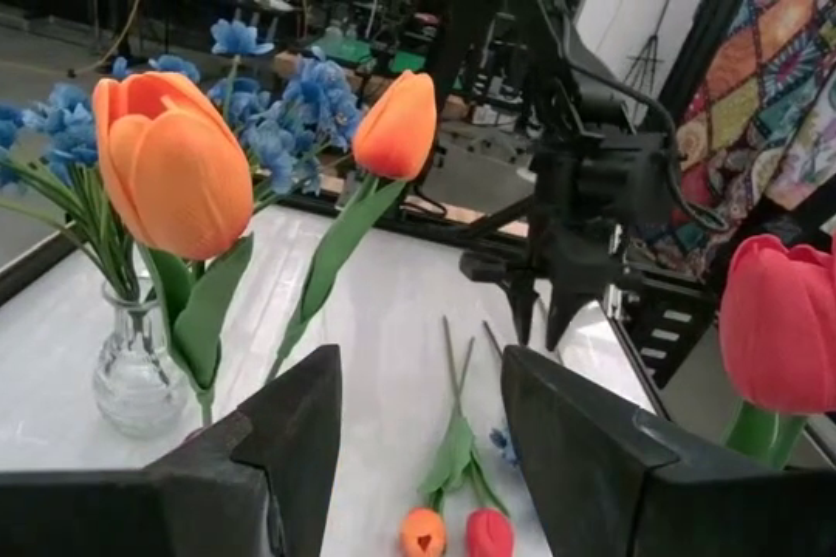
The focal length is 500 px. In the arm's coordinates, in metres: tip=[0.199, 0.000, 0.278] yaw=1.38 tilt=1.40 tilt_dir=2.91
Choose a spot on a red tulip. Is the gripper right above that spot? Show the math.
Red tulip: pixel (489, 526)
Going straight down, the gripper lands: below the image
Error right in the image ≈ 0.141 m
Error up in the image ≈ 0.156 m
Image right, in the arm's axes = (cos(yaw), sin(yaw)) = (cos(1.38), sin(1.38)) = (0.190, 0.982)
Image up, in the arm's axes = (-sin(yaw), cos(yaw)) = (-0.982, 0.190)
Move = error right * image right + error up * image up = 0.141 * (0.190, 0.982) + 0.156 * (-0.982, 0.190) = (-0.126, 0.168) m
New position = tip + move = (0.199, 0.000) + (-0.126, 0.168) = (0.073, 0.168) m
Length of the move = sqrt((-0.126)^2 + 0.168^2) = 0.210 m
Lined up (within 0.02 m)? 0.210 >= 0.02, so no
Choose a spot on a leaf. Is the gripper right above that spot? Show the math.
Leaf: pixel (197, 327)
Going straight down, the gripper lands: below the image
Error right in the image ≈ -0.061 m
Error up in the image ≈ 0.049 m
Image right, in the arm's axes = (cos(yaw), sin(yaw)) = (cos(1.38), sin(1.38)) = (0.190, 0.982)
Image up, in the arm's axes = (-sin(yaw), cos(yaw)) = (-0.982, 0.190)
Move = error right * image right + error up * image up = -0.061 * (0.190, 0.982) + 0.049 * (-0.982, 0.190) = (-0.060, -0.051) m
New position = tip + move = (0.199, 0.000) + (-0.060, -0.051) = (0.139, -0.051) m
Length of the move = sqrt((-0.060)^2 + (-0.051)^2) = 0.079 m
Lined up (within 0.02 m)? 0.079 >= 0.02, so no
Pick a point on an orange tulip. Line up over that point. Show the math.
Orange tulip: pixel (174, 161)
Going straight down, the gripper lands: below the image
Error right in the image ≈ -0.060 m
Error up in the image ≈ 0.017 m
Image right, in the arm's axes = (cos(yaw), sin(yaw)) = (cos(1.38), sin(1.38)) = (0.190, 0.982)
Image up, in the arm's axes = (-sin(yaw), cos(yaw)) = (-0.982, 0.190)
Move = error right * image right + error up * image up = -0.060 * (0.190, 0.982) + 0.017 * (-0.982, 0.190) = (-0.028, -0.056) m
New position = tip + move = (0.199, 0.000) + (-0.028, -0.056) = (0.171, -0.056) m
Length of the move = sqrt((-0.028)^2 + (-0.056)^2) = 0.063 m
Lined up to begin with (within 0.02 m)? 0.063 >= 0.02, so no
